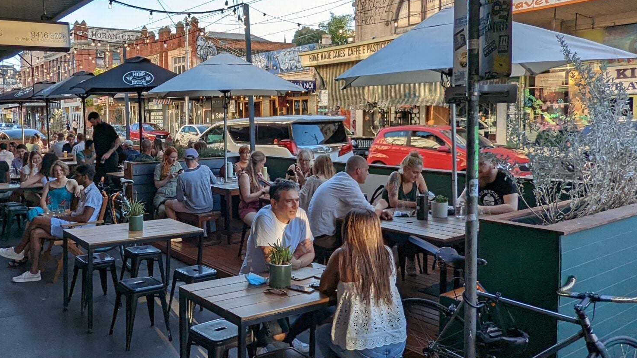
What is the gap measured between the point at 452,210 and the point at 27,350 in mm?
4102

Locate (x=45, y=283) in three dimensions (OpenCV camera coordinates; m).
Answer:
(-2.98, 1.15, 5.54)

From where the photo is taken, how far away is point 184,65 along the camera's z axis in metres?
35.6

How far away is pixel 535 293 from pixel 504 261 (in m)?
0.24

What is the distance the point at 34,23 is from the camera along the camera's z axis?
6.63 metres

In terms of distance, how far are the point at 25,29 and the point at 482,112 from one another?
236 inches

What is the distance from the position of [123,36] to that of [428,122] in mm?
22225

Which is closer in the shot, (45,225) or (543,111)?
(543,111)

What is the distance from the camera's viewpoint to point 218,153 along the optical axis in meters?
10.1

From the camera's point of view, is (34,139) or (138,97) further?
(34,139)

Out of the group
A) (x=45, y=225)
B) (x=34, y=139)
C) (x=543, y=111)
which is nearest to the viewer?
(x=543, y=111)

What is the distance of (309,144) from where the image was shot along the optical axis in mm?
13511

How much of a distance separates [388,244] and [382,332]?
92.4 inches

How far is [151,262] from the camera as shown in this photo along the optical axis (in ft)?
16.6

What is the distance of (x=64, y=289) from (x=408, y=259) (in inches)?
142

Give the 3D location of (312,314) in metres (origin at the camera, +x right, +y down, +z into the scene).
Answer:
(-0.06, 0.88, 3.56)

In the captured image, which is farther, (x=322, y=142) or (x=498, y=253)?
(x=322, y=142)

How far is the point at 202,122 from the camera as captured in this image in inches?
1302

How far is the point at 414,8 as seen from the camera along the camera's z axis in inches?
834

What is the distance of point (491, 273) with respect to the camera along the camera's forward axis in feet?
11.7

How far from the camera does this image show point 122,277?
4840mm

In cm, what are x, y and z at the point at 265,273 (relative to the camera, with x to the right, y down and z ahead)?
(-38, 65, 374)

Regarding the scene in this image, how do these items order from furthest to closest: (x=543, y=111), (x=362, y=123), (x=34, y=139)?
(x=362, y=123), (x=34, y=139), (x=543, y=111)
